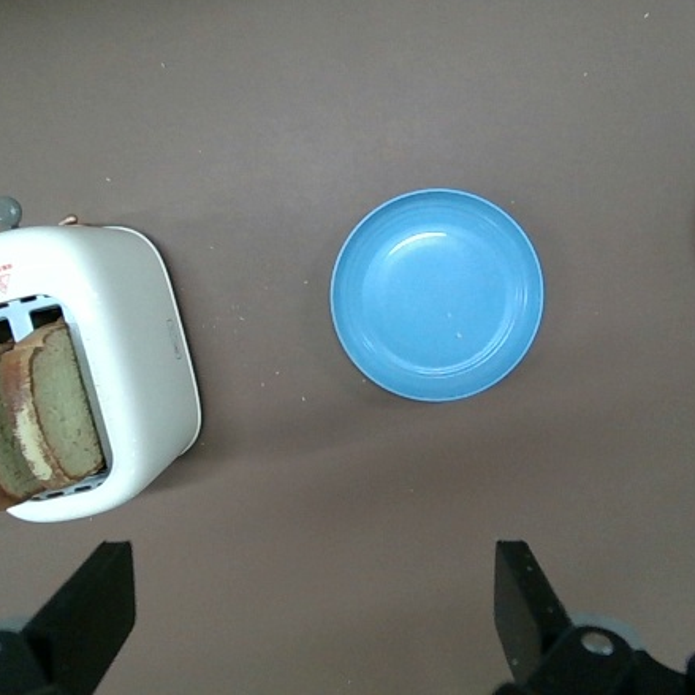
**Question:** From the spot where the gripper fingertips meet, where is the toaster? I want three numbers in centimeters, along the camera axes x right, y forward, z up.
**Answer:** (-18.1, 29.2, 9.6)

